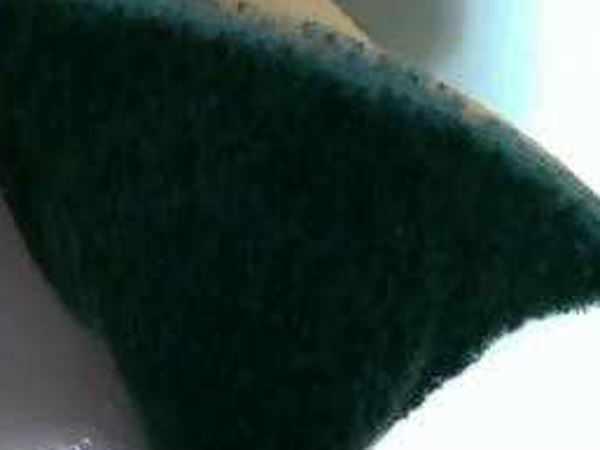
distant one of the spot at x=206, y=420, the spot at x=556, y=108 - the spot at x=556, y=108
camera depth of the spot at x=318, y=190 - 6.5 cm
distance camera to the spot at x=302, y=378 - 6.7 cm
